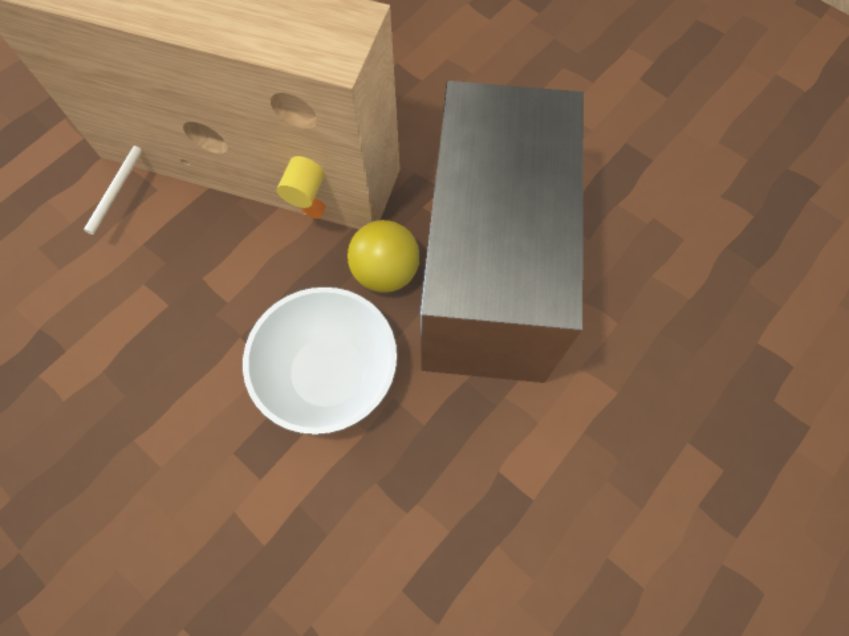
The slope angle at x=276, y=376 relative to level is 47°.
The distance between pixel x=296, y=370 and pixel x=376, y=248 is 8.6 cm.
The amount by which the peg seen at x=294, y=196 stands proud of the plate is 2.0 cm.
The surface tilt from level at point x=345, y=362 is 0°.
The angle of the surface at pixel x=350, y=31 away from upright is 90°.
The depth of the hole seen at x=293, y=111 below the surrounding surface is 0.7 cm.
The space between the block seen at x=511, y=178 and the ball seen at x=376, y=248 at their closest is 0.7 cm.
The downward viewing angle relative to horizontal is 69°.
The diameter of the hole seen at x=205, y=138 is 2.6 cm.
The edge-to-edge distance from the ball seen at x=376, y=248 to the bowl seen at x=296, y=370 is 1.2 cm.
